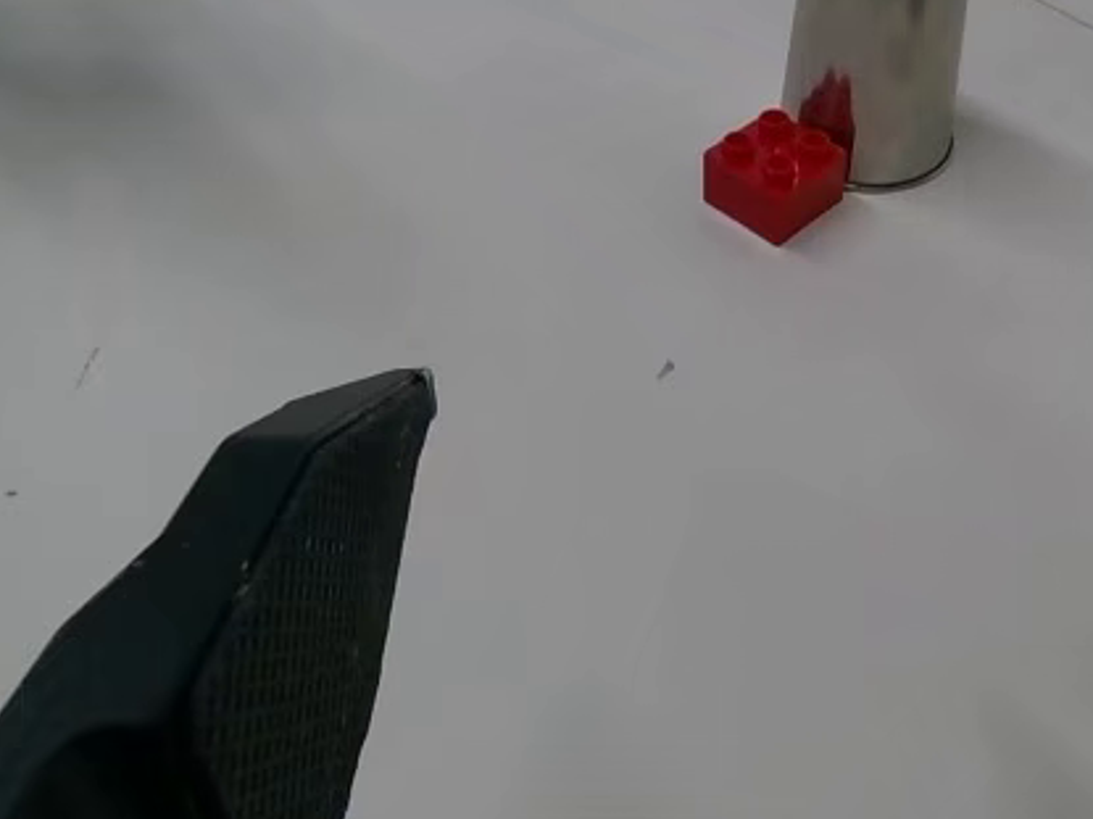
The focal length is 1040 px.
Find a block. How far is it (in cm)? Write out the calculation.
Position in the image: (775, 175)
Endpoints: (728, 211), (825, 134)
Size in the image = √((825 - 728)² + (211 - 134)²) = 124 px
True size ≈ 3.5 cm
Distance = focal length × true size / size in the image = 1040 × 3.5 / 124 = 29.4 cm
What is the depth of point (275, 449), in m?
0.075
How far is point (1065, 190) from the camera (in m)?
0.305
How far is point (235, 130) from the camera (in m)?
0.330
